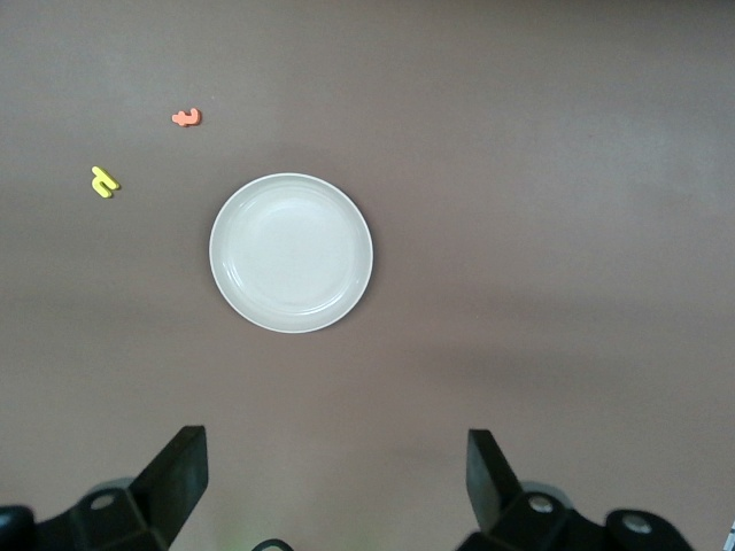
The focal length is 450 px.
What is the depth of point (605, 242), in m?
0.571
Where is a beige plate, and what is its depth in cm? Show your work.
Location: (292, 251)
Endpoints: (209, 253), (372, 253)
Apparent size = 372 - 209 = 163 px
Physical size ~ 20.0 cm
Distance from the camera = focal length * physical size / apparent size = 450 * 20.0 / 163 = 55.2 cm
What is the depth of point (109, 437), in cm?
61.7
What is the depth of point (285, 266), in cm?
56.5
